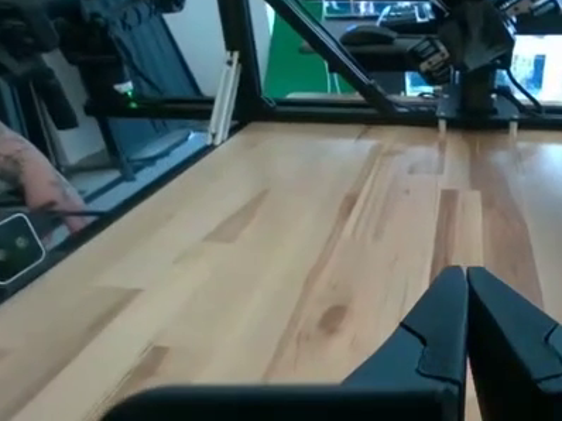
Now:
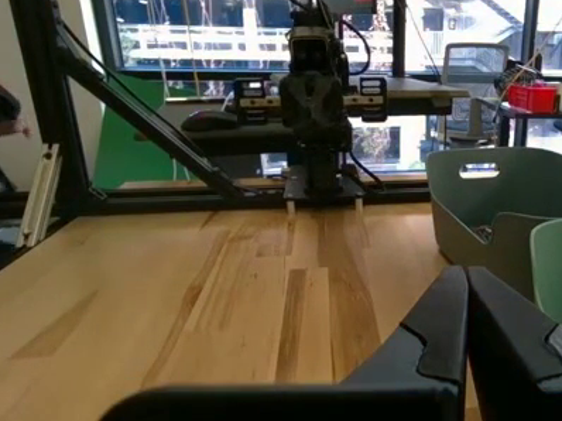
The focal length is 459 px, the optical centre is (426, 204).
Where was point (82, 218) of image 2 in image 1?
[255, 123]
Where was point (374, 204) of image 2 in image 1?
[530, 129]
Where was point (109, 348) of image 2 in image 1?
[278, 243]
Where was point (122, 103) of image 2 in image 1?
[292, 13]
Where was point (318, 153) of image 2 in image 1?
[474, 70]
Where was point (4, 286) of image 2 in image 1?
[198, 177]
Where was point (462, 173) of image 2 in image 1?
out of view
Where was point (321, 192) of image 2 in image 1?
[473, 113]
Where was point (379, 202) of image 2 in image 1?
[535, 128]
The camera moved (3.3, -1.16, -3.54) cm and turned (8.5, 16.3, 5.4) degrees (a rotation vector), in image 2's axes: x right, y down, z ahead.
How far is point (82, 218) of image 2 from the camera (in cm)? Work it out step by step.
Same point in image 1: (255, 123)
Lens distortion: small
Corrected for the turn = (255, 123) rotated by (-8.5, -16.3, -5.4) degrees = (82, 210)
Disparity in y = 210 - 218 = -8 px, too small to triangulate
Depth by eye ≈ 66.4 cm
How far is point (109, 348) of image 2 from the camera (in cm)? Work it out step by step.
Same point in image 1: (278, 243)
Lens distortion: small
Corrected for the turn = (278, 243) rotated by (-8.5, -16.3, -5.4) degrees = (116, 348)
Disparity in x = 116 - 109 = 7 px, too small to triangulate
Depth by eye ≈ 38.7 cm
